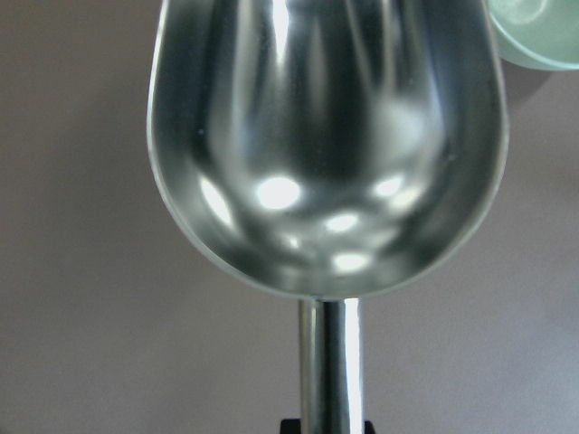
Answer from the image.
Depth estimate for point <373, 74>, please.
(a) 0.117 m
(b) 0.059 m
(a) 0.117 m
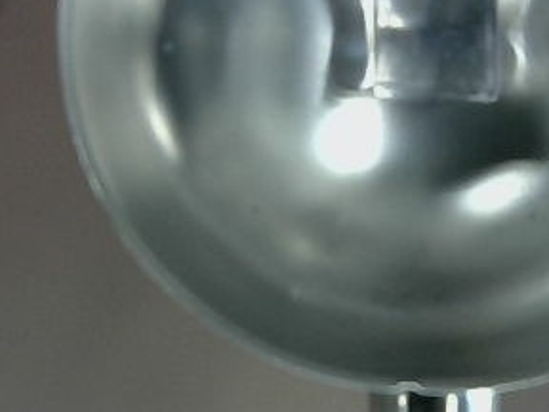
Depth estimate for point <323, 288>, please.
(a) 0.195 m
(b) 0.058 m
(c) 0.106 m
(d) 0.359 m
(c) 0.106 m
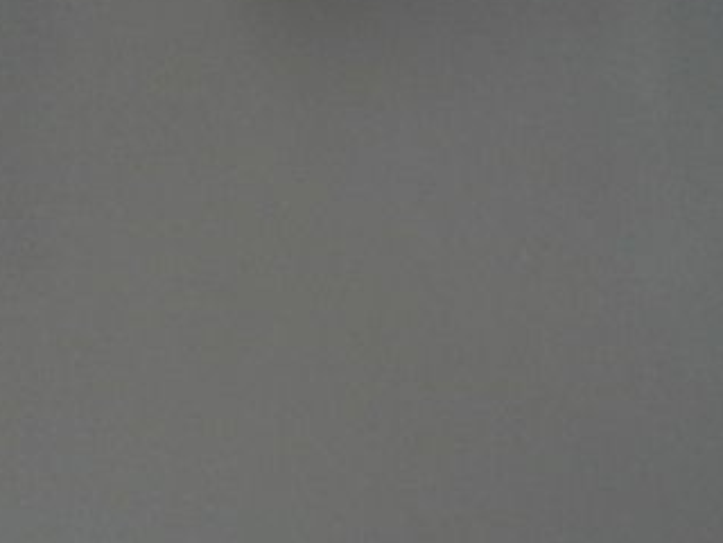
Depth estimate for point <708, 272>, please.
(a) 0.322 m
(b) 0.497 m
(a) 0.322 m
